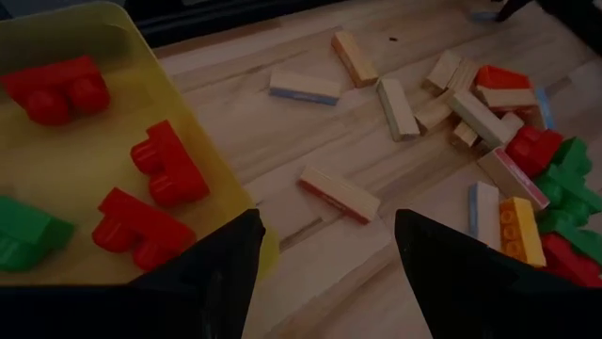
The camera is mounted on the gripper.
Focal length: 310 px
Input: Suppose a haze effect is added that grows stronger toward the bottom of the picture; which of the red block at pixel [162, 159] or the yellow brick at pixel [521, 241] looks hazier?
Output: the yellow brick
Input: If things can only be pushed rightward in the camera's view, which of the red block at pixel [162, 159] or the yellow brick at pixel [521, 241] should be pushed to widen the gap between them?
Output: the yellow brick
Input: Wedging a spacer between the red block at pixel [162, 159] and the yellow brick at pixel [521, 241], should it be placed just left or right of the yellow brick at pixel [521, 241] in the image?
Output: left
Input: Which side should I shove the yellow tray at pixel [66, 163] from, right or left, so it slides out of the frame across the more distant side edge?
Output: left
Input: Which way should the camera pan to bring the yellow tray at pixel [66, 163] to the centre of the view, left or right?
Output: left
